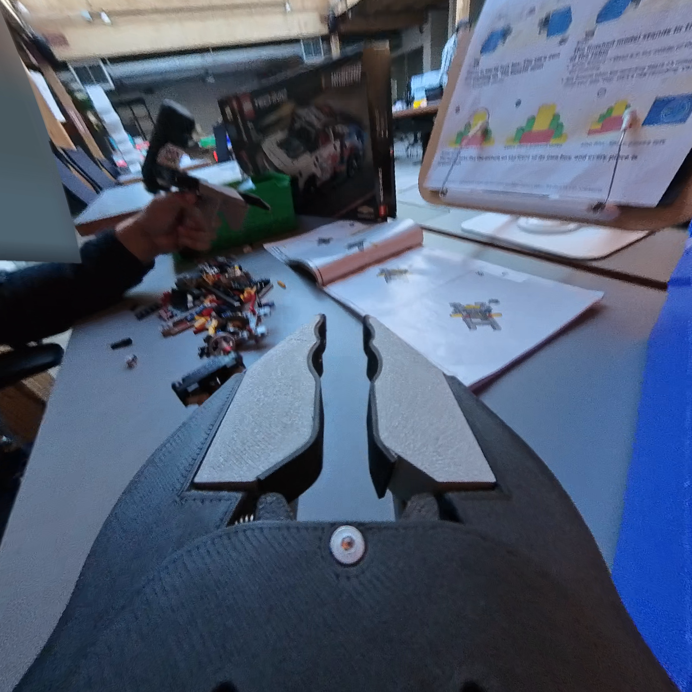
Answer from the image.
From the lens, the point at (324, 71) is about 511mm away.
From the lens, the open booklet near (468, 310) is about 312mm away.
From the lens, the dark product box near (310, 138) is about 612mm away.
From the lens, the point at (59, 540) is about 192mm away.
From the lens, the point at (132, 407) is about 283mm away.
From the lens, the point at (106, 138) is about 4873mm away.
